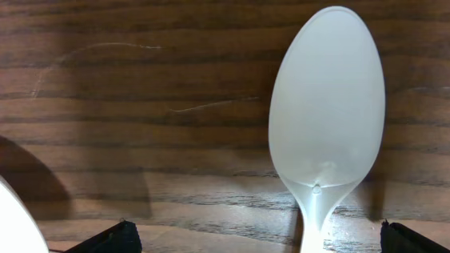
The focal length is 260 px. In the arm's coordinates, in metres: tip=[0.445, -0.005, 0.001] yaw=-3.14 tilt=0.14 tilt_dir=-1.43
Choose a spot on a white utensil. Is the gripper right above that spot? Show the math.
White utensil: at (327, 114)
Where the gripper would land: (255, 218)
Gap right in the image ≈ 0.024 m
Gap up in the image ≈ 0.044 m
Image right, in the arm's axes = (cos(yaw), sin(yaw)) = (cos(-3.14), sin(-3.14)) = (-1.000, -0.002)
Image up, in the arm's axes = (-sin(yaw), cos(yaw)) = (0.002, -1.000)
Move = gap right × image right + gap up × image up = 0.024 × (-1.000, -0.002) + 0.044 × (0.002, -1.000) = (-0.024, -0.044) m
New position = tip + move = (0.445, -0.005) + (-0.024, -0.044) = (0.421, -0.049) m
Length of the move = √((-0.024)² + (-0.044)²) = 0.050 m
Lined up (within 0.02 m)? 0.050 ≥ 0.02, so no
